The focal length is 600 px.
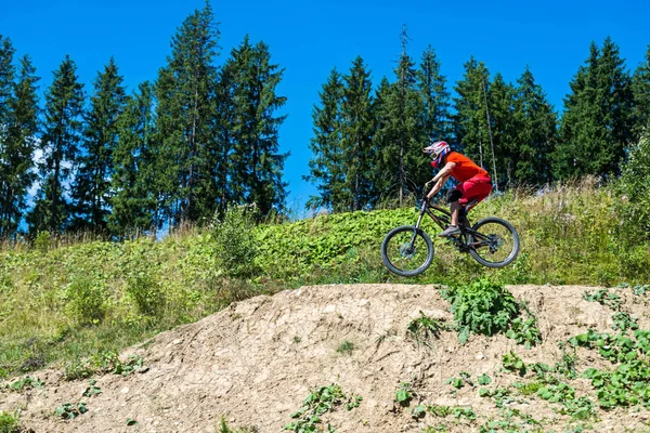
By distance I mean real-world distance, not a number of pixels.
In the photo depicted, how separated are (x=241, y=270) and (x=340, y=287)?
10.5ft

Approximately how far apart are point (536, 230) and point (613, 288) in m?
3.55

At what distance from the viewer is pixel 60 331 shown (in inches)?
442

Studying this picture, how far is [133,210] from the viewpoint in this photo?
3353 cm

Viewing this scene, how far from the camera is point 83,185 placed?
37.3 m

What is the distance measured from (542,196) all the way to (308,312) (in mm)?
7459

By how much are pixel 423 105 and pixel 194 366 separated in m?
34.4

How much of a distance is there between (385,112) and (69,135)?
19354 mm

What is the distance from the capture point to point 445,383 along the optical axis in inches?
284

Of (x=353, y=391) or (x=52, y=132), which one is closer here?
(x=353, y=391)

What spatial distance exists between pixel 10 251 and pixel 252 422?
47.2 ft

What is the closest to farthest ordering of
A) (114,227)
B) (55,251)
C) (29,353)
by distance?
(29,353), (55,251), (114,227)

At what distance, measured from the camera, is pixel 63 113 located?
36.6 meters

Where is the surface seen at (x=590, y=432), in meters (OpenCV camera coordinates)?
(2.67, 2.17, 6.03)

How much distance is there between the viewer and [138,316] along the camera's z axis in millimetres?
11172

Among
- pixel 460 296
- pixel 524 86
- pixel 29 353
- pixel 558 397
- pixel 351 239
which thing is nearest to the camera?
pixel 558 397

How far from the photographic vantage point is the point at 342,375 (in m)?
7.69

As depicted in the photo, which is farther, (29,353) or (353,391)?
(29,353)

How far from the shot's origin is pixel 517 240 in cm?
948

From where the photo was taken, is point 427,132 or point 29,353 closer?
point 29,353

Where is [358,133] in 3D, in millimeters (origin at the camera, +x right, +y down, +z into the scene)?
(1955, -4902, 35500)

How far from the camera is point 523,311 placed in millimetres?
8047

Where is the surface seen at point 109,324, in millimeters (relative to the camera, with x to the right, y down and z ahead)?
(-4065, 2038, 11344)
